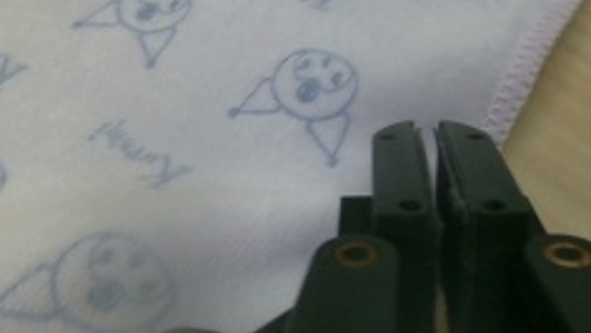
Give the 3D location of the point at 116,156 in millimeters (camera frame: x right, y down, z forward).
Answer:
(-40, -3, 133)

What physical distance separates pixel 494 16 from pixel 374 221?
0.079m

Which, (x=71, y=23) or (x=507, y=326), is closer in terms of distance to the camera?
(x=507, y=326)

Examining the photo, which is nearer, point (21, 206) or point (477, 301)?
point (477, 301)

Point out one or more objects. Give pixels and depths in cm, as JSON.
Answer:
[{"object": "hem", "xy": [549, 33], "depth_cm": 11.6}]

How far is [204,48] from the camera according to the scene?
0.150 meters

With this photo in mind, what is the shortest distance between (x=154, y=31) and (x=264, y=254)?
8.5 centimetres

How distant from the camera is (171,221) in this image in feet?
0.369

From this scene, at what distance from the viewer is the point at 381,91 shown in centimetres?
12.0

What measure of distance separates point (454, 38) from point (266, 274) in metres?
0.069

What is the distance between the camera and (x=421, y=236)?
7.3 cm

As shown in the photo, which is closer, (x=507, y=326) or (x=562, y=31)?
(x=507, y=326)

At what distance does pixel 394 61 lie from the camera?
0.125 metres

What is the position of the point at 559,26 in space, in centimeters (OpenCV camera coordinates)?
(6.2, -3.3, 11.8)

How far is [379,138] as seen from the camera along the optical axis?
0.095 metres

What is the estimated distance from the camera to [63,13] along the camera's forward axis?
0.174 metres

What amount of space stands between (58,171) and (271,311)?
64mm

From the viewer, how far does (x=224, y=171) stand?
0.395 feet
